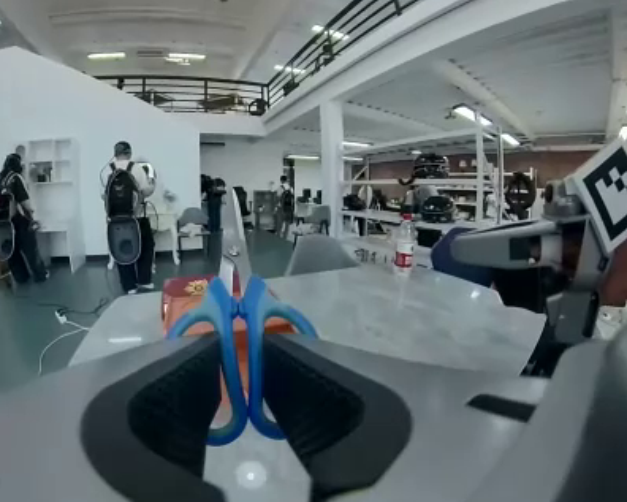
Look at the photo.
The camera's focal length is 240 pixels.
Query: Tell me the distance from the camera to the spot at [236, 179]. [cm] No need to be exact. Write numbers in words.
Result: Five hundred sixty centimetres.
Query: What is the distance between the camera and the spot at [260, 29]? [cm] No need to be exact. Write numbers in words.
Result: Four hundred forty-two centimetres.
Query: What's the z-distance of the spot at [92, 54] from the camera? [cm] No need to be exact. Write numbers in words.
Result: Three hundred fifty-three centimetres.
Query: Looking at this photo, would you say the spot at [78, 309] is nearer to the camera than the spot at [425, 205]? Reply YES or NO.
Result: YES.
Query: distance camera the spot at [79, 173]
[cm] No need to be exact. Write numbers in words.
Result: Two hundred sixteen centimetres.
Query: Check whether the distance from the camera to the spot at [57, 212] is below 470 centimetres. Reply YES or NO.
Result: YES.
Query: Checking: how far is the spot at [92, 54] from the spot at [425, 205]? [cm] No need to be exact. Write numbers in words.
Result: Nine hundred centimetres.
